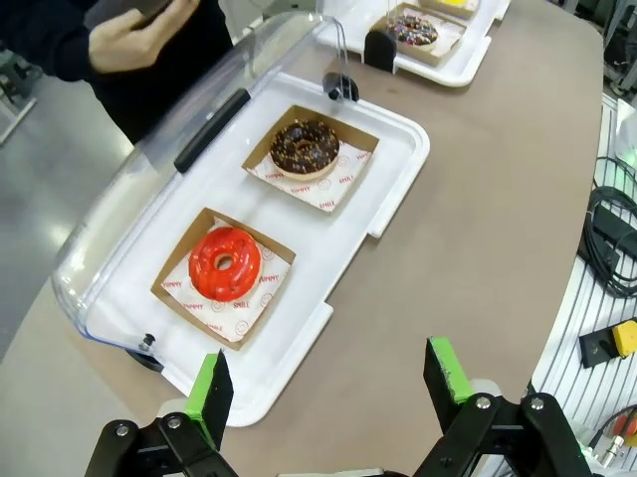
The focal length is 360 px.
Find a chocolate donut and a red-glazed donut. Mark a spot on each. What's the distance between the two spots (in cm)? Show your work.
Chocolate donut: at (304, 149), depth ≈ 45.5 cm
Red-glazed donut: at (226, 243), depth ≈ 41.7 cm
Offset across the image ≈ 15.2 cm
Depth offset = 45.5 − 41.7 = 3.8 cm
Straight-line distance = √(offset across the image² + depth offset²) = √(15.2² + 3.8²) = 15.7 cm
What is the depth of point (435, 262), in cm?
42.6
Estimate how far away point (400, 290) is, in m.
0.418
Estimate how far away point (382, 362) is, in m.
0.389
